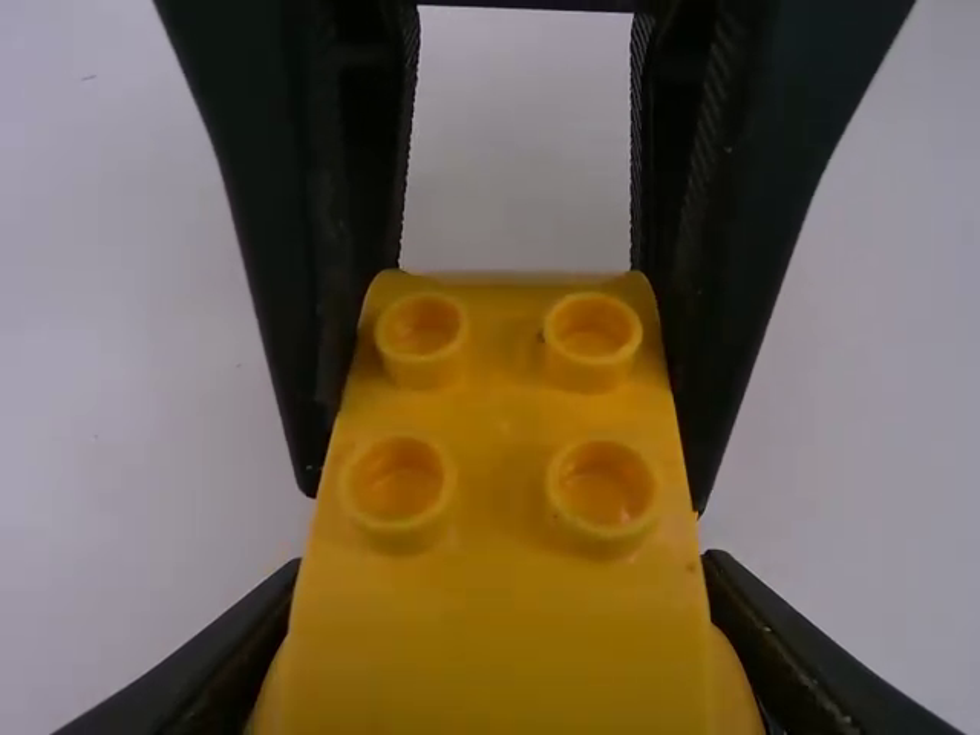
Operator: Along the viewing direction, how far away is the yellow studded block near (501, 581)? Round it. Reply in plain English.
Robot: It's about 0.05 meters away.
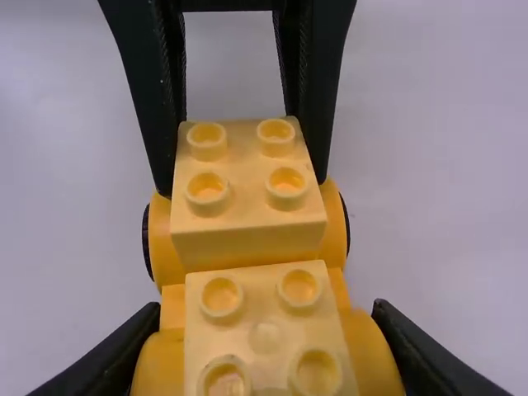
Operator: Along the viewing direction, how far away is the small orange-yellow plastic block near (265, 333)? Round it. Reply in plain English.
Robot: It's about 0.06 meters away.
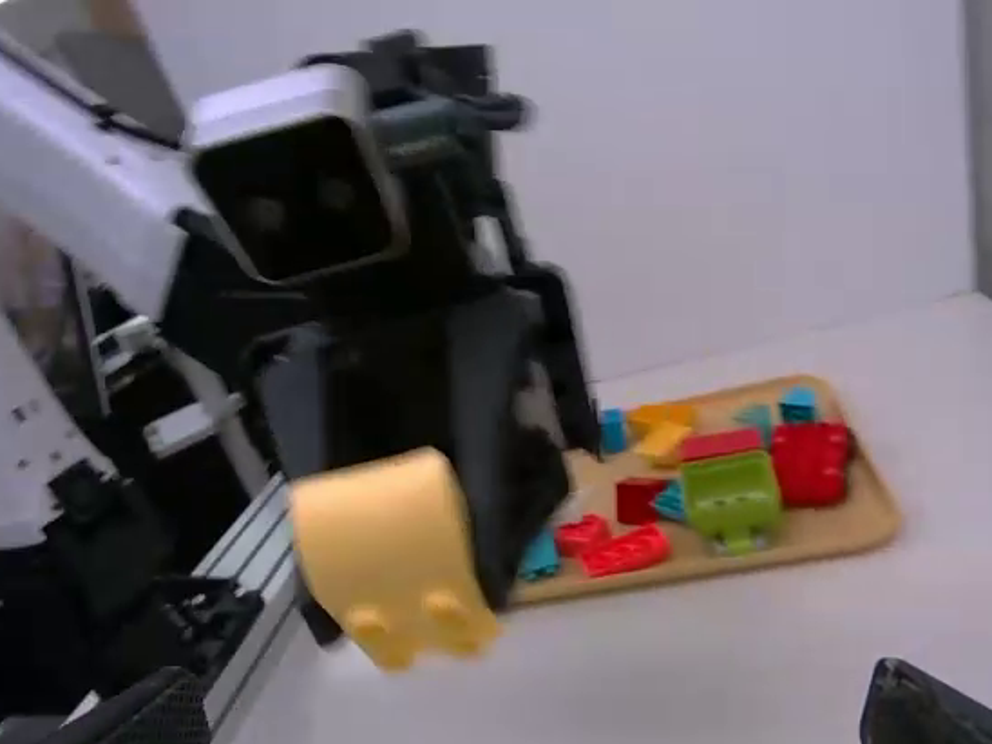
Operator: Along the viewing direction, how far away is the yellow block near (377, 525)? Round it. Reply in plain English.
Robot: It's about 0.14 meters away.
